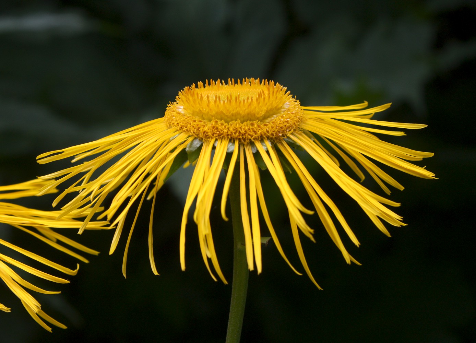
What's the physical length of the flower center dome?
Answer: Around 2.8 centimeters, longest side.
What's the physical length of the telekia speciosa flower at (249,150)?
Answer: Around 7.8 centimeters, longest side.
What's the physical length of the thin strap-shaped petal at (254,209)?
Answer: Around 2.3 centimeters, longest side.
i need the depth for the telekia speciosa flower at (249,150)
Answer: Its depth is about 13.6 centimeters.
